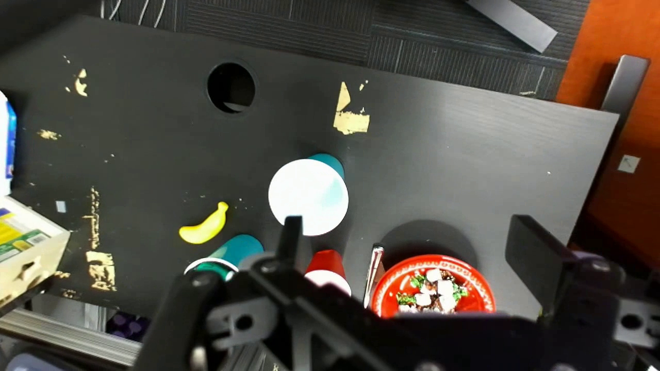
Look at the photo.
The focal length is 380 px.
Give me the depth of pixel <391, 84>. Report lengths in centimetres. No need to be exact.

Approximately 52cm.

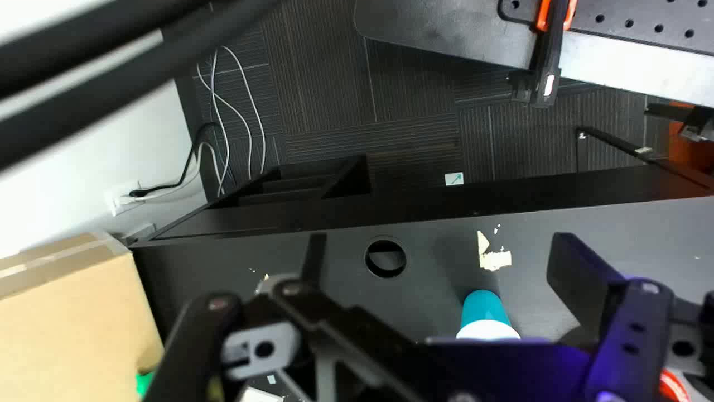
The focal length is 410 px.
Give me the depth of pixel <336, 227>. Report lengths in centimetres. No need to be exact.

Approximately 72cm.

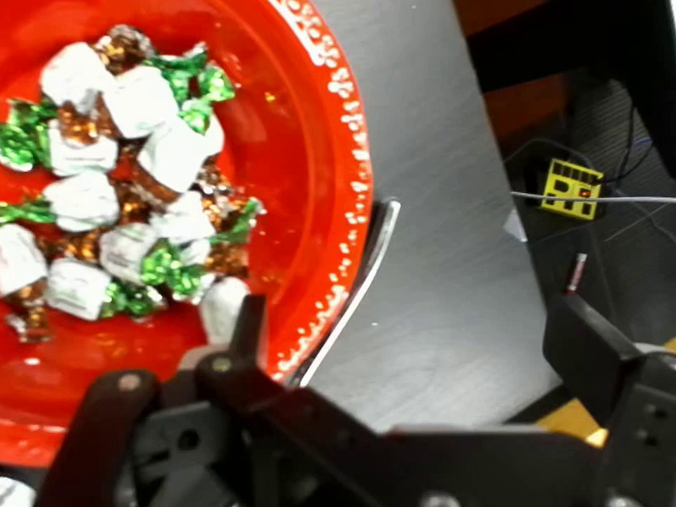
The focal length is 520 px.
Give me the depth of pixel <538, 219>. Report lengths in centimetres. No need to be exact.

Approximately 141cm.

